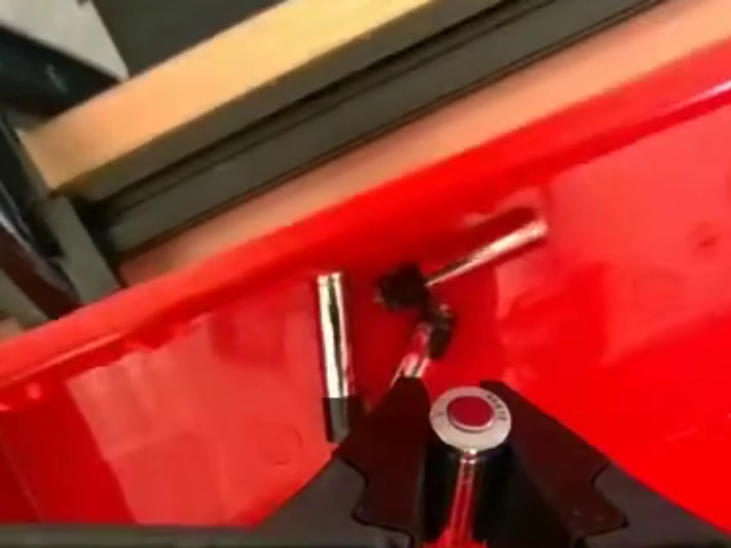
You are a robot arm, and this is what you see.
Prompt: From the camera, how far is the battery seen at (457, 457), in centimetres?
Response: From where the picture was taken, the battery seen at (457, 457) is about 8.2 centimetres away.

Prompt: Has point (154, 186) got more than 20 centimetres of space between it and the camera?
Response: no

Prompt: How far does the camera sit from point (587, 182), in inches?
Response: The distance between the lens and point (587, 182) is 5.9 inches.

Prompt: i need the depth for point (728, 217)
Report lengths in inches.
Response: The estimated depth of point (728, 217) from the camera is 5.9 inches.

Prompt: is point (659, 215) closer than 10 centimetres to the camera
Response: no

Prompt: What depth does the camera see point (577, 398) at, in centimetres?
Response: Relative to the camera, point (577, 398) sits at a depth of 15.6 centimetres.

